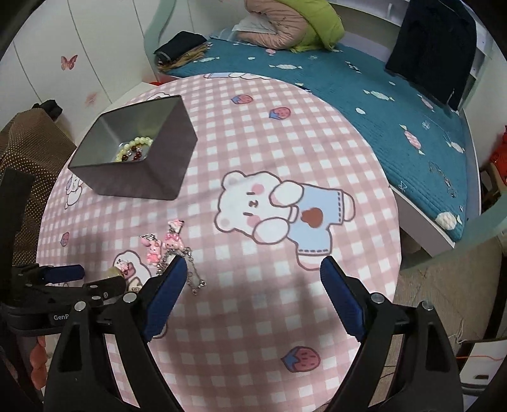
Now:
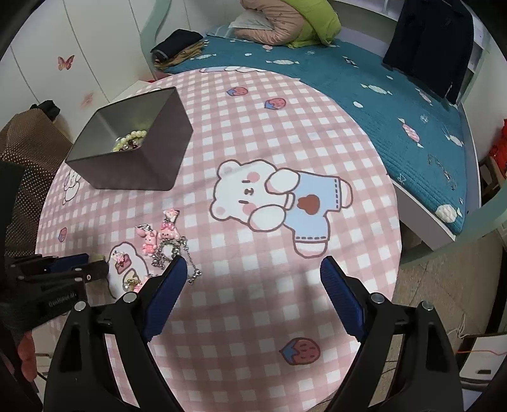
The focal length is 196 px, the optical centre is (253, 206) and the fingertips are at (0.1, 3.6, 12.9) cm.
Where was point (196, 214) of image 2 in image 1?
[201, 225]
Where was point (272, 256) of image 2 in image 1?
[275, 268]
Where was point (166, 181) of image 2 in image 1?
[170, 190]
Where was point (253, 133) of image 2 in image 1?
[258, 143]
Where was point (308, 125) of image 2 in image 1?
[312, 136]
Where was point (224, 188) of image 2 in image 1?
[229, 199]
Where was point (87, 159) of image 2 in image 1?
[90, 166]
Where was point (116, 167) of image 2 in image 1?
[120, 175]
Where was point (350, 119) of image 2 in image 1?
[354, 130]
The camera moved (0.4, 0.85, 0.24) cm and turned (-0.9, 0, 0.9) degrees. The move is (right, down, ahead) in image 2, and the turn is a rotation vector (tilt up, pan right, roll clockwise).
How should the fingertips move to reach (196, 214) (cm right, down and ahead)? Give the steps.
Same point in image 1: (201, 225)
Lens distortion: small
Without the rotation = (201, 225) rotated by (0.9, 0, -0.9) degrees = (201, 223)
Shift in y = 223 − 214 = 9 px, too small to triangulate
Depth ≈ 18.0 cm
Right of the camera = (x − centre x) × depth / focal length = (196 − 253) × 18.0 / 196 = -5.2 cm
Down from the camera = (y − centre y) × depth / focal length = (214 − 206) × 18.0 / 196 = 0.7 cm
Offset = (right, down, depth) − fingertips = (-5.2, 0.7, 18.0) − (0.1, 3.6, 12.9) = (-5.3, -2.9, 5.1) cm
Between the fingers? no
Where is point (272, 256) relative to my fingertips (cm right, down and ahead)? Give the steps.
Same point in image 1: (275, 268)
Lens distortion: small
Without the rotation = (275, 268) rotated by (0.9, 0, -0.9) degrees = (276, 264)
Shift in y = 264 − 256 = 8 px, too small to triangulate
Depth ≈ 15.8 cm
Right of the camera ≈ 1.6 cm
Down from the camera ≈ 4.2 cm
Offset = (right, down, depth) − fingertips = (1.6, 4.2, 15.8) − (0.1, 3.6, 12.9) = (1.5, 0.6, 2.9) cm
Between the fingers? no
